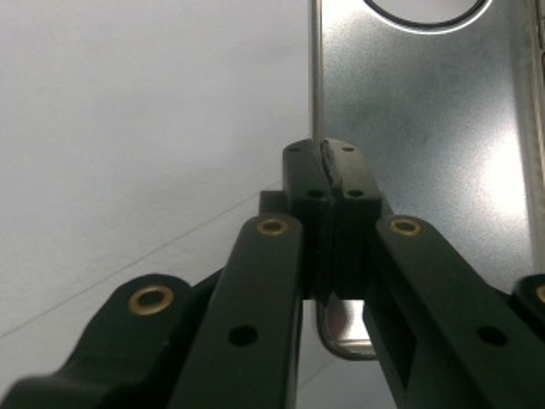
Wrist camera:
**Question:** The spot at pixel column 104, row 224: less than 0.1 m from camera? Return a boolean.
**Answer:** False

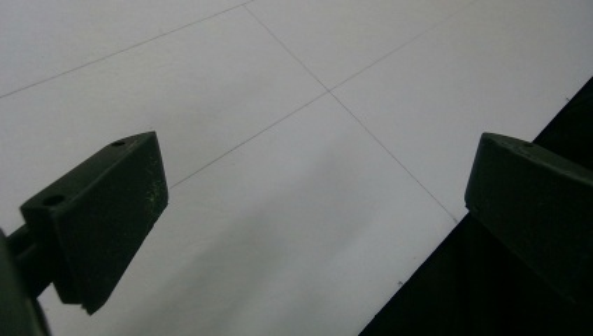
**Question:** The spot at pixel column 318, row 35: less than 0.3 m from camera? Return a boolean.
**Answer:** True

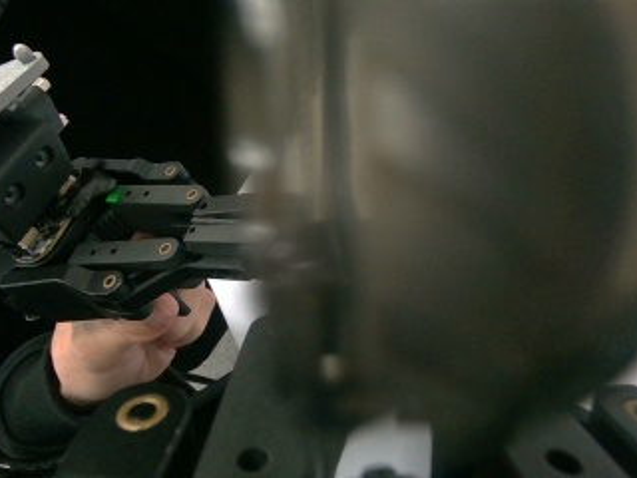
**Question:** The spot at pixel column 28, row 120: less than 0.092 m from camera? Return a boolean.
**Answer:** False

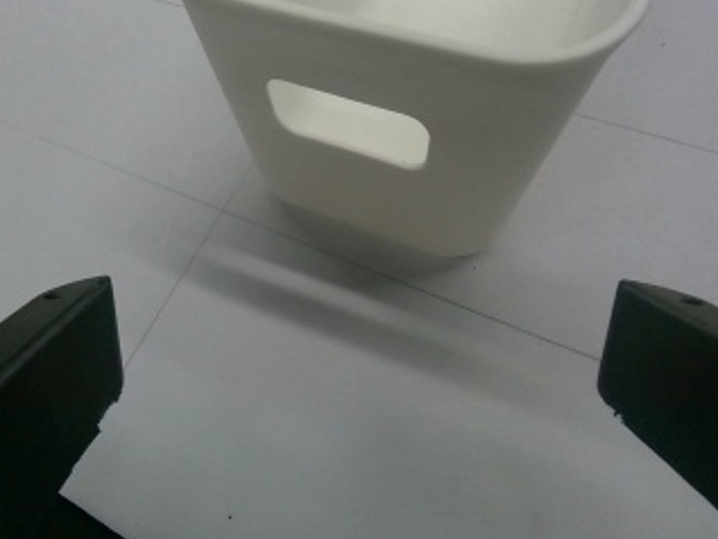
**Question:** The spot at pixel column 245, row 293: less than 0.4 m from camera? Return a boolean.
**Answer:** True

